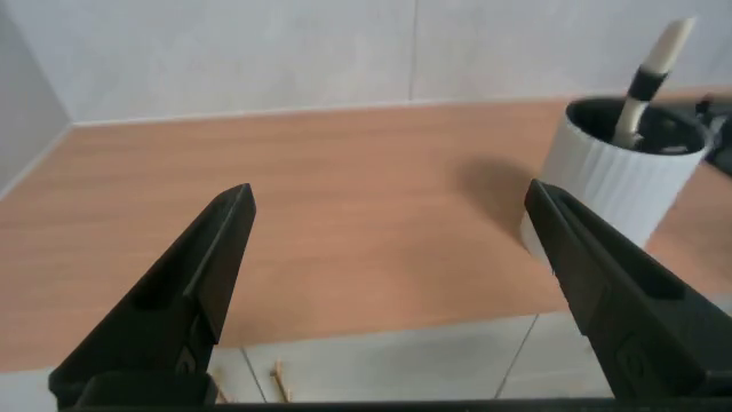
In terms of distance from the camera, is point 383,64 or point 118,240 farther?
point 383,64

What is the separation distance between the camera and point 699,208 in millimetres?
612

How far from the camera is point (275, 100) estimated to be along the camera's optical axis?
2.820ft

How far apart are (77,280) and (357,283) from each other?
38.1 cm

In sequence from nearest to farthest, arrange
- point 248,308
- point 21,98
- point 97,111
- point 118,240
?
1. point 248,308
2. point 118,240
3. point 21,98
4. point 97,111

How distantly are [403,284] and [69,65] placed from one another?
2.673ft

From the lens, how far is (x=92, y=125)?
0.827 m

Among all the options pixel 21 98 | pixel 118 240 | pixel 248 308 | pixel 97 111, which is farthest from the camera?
pixel 97 111

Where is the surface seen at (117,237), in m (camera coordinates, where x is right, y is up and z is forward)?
(-0.378, -0.044, 0.553)

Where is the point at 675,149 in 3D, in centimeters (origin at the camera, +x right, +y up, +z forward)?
(33.7, 6.4, 39.3)

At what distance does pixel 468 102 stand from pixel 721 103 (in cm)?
66.0

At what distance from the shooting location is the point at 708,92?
0.998 m

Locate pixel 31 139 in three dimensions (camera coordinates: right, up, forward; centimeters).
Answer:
(-65.9, 13.7, 71.2)

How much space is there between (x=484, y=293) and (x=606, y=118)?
0.875ft

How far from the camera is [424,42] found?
0.821m

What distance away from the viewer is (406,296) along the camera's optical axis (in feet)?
1.553

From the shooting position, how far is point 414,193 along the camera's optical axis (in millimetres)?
636

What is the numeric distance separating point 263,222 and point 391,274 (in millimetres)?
220

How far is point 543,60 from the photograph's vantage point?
0.886m

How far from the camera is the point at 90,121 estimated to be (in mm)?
829

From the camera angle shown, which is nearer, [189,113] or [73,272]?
[73,272]

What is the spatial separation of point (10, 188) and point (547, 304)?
899 millimetres

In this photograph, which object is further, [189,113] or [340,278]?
[189,113]
